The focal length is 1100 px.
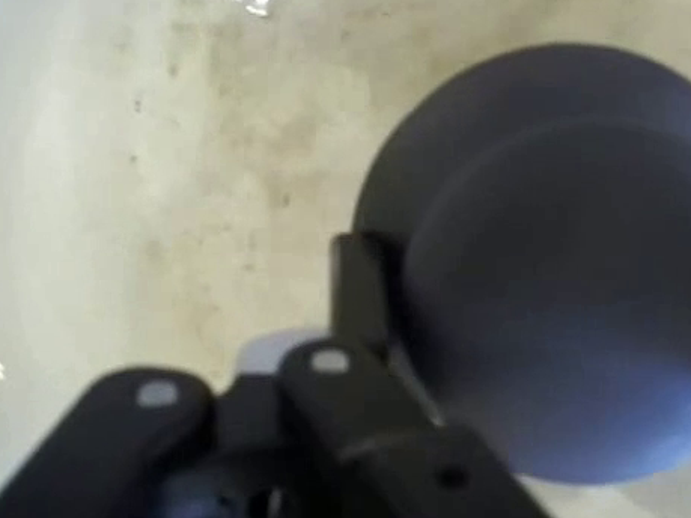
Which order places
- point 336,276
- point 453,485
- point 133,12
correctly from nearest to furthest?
point 453,485
point 336,276
point 133,12

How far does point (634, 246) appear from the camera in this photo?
0.492ft

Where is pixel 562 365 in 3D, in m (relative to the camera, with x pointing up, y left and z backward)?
(-0.014, -0.030, -0.151)

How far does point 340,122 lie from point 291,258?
0.036 m

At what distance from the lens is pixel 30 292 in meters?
0.264

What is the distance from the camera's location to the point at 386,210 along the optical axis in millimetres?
164

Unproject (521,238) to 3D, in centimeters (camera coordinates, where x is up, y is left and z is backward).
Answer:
(0.3, -2.4, -15.1)

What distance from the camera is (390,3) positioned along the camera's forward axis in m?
0.254

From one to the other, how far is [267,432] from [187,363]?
0.157 m

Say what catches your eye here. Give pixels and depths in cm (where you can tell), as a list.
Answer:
- dark knob (575, 258): 15.0 cm
- clear lid (334, 59)

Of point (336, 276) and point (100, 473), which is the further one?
point (336, 276)

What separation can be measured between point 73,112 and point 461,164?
0.427ft

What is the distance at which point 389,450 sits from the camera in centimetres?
10.2

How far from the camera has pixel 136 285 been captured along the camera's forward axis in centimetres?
26.9

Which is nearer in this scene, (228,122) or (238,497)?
(238,497)

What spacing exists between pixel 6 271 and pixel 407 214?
0.134 m

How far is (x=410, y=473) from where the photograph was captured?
3.87 inches

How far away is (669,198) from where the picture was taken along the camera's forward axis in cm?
15.0
